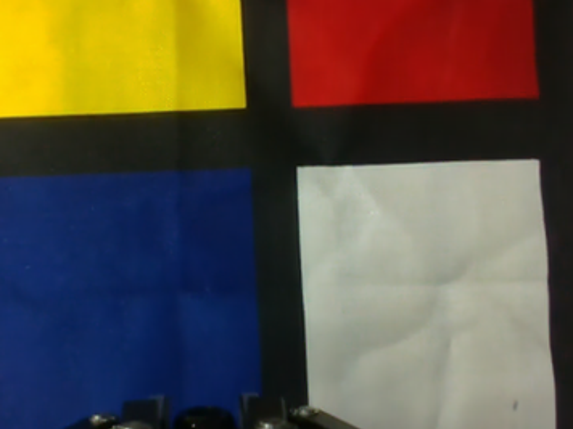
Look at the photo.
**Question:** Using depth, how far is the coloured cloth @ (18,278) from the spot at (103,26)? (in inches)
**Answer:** 4.7in

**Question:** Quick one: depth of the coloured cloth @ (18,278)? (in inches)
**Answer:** 12.4in

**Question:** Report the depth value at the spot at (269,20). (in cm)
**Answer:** 32.1cm

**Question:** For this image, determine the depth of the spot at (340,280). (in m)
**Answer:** 0.324m

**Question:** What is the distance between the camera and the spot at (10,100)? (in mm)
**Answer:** 313mm

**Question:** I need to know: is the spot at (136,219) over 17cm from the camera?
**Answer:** yes

